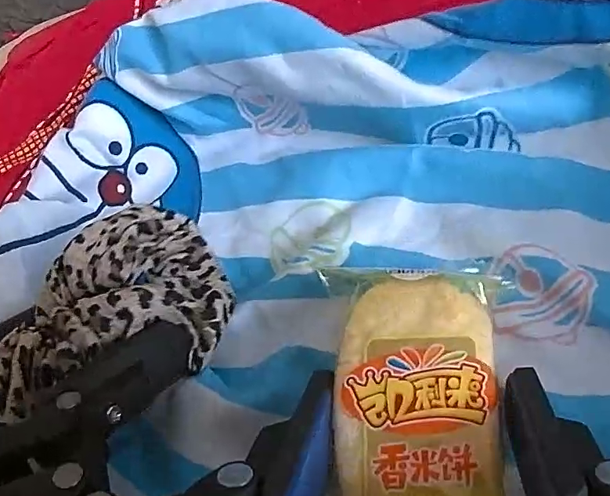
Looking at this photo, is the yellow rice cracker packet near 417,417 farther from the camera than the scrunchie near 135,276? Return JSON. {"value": false}
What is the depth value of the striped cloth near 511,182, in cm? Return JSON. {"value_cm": 15.4}
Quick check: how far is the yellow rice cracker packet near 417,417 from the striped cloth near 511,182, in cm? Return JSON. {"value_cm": 9.3}
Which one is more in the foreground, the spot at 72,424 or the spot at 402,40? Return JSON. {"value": "spot at 72,424"}
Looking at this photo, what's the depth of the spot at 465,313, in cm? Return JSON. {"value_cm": 11.2}
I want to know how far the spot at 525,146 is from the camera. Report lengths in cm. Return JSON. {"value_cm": 15.8}
